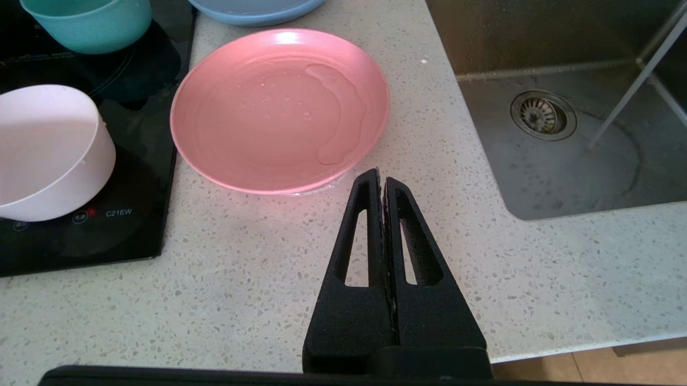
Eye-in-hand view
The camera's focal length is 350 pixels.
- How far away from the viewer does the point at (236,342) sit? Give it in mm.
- 252mm or so.
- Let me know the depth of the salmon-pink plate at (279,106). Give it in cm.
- Roughly 36.4cm from the viewpoint.
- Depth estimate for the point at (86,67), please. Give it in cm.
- The depth is 39.6cm.
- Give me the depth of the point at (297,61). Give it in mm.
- Roughly 389mm from the viewpoint.
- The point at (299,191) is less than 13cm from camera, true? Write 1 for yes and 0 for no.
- 0
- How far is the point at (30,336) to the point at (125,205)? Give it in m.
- It comes to 0.115m.
